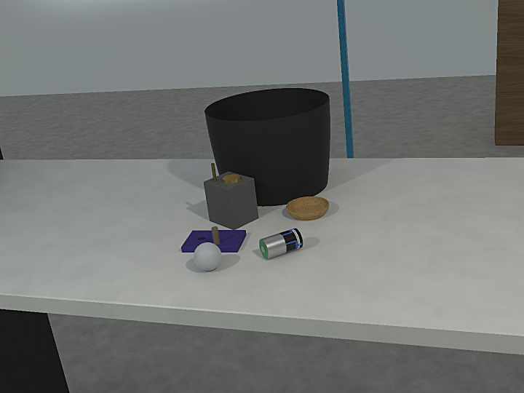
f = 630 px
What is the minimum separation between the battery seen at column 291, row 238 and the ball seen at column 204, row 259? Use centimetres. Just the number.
6.2
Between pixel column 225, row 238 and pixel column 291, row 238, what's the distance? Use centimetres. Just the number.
12.3
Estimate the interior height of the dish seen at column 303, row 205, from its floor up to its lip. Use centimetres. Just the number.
1.4
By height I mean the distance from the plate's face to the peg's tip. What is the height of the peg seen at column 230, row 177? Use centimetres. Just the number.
0.6
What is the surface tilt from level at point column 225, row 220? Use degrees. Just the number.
90
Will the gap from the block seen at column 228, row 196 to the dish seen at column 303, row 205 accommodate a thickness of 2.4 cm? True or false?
True
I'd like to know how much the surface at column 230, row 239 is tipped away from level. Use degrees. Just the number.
0
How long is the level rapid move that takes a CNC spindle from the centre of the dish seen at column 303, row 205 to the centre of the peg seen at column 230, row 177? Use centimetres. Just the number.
12.8
